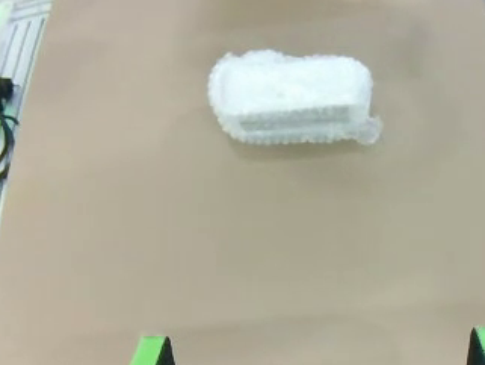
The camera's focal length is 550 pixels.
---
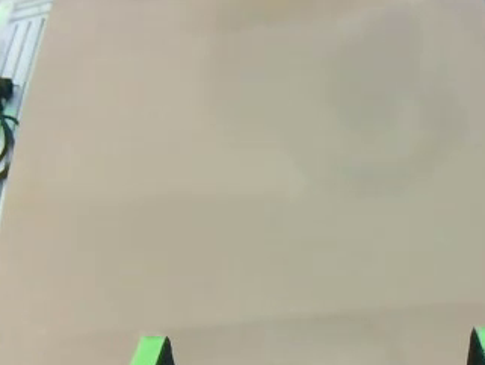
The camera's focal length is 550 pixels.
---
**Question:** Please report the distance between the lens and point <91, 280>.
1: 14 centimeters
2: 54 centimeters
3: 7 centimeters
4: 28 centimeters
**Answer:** 2: 54 centimeters

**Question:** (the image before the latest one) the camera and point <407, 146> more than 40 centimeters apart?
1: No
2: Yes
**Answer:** 2: Yes

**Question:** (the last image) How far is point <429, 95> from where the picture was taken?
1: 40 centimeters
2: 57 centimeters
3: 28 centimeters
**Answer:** 2: 57 centimeters

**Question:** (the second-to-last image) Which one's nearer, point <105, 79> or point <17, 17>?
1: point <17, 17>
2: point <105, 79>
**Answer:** 2: point <105, 79>

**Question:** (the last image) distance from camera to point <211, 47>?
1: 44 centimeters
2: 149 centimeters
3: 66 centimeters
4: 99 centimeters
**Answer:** 3: 66 centimeters

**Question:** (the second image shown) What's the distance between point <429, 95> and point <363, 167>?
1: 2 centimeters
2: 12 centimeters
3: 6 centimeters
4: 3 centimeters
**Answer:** 2: 12 centimeters

